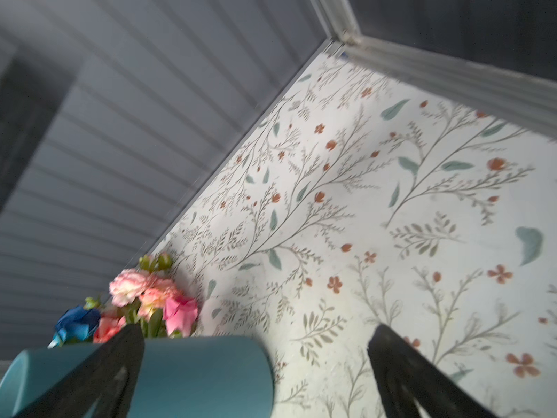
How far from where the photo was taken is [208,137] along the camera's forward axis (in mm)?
466

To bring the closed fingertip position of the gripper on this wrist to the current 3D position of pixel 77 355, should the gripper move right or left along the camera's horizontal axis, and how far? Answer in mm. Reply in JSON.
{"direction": "left", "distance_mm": 127}

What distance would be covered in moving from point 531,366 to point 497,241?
7.9 cm

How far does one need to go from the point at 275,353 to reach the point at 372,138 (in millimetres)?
269

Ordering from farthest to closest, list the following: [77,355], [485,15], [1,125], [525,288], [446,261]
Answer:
[1,125], [485,15], [446,261], [525,288], [77,355]

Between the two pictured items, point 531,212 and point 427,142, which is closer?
point 531,212

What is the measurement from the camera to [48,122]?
1.112 feet

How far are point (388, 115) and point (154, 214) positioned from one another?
492 millimetres

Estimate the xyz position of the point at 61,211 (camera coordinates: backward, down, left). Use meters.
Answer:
(-0.427, 0.004, 0.431)

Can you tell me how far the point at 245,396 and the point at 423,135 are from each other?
12.15 inches

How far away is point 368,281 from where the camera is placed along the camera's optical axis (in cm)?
24.5

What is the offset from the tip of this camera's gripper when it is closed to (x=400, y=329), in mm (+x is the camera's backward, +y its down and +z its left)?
(-120, 48, -113)

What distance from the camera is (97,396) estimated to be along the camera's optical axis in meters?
0.064

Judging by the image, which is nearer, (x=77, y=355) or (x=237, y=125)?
(x=77, y=355)

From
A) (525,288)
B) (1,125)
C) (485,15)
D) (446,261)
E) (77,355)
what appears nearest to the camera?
(77,355)

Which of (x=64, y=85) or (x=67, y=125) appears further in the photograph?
(x=67, y=125)

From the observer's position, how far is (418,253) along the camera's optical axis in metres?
0.229

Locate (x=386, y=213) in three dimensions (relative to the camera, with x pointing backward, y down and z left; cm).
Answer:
(-25.9, 0.4, -11.3)

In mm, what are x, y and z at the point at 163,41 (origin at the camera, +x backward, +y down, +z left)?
(-345, -242, 179)

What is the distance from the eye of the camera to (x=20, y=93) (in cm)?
30.5

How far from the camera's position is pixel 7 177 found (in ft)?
1.173

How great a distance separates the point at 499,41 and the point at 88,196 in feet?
2.121

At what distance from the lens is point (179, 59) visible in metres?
0.367

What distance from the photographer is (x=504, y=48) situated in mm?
261

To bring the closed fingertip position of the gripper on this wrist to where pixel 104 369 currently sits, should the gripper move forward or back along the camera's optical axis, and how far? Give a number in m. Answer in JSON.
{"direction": "back", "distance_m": 0.029}

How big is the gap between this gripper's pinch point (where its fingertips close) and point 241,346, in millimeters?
188

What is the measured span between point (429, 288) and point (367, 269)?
53 mm
